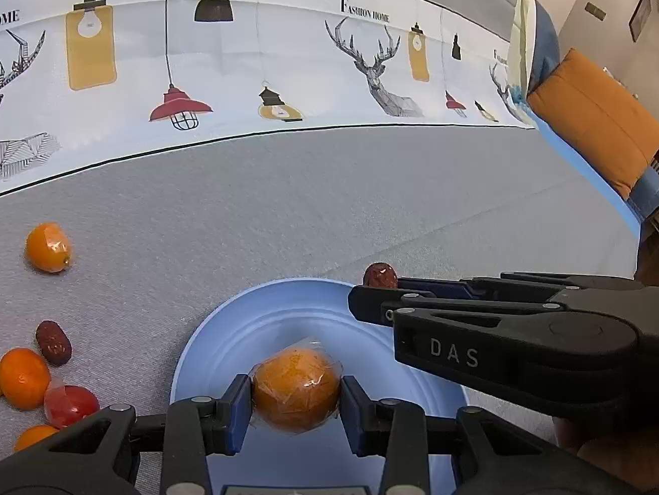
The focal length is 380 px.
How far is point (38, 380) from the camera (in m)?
0.175
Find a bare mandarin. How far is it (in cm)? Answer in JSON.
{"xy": [24, 378], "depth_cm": 16.8}
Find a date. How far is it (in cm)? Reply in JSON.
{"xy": [380, 274], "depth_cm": 20.8}
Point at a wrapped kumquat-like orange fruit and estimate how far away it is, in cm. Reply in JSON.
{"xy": [48, 247], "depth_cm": 22.7}
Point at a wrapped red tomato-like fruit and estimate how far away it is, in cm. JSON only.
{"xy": [72, 405], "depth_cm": 17.2}
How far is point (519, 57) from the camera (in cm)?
89.1
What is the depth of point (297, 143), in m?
0.431
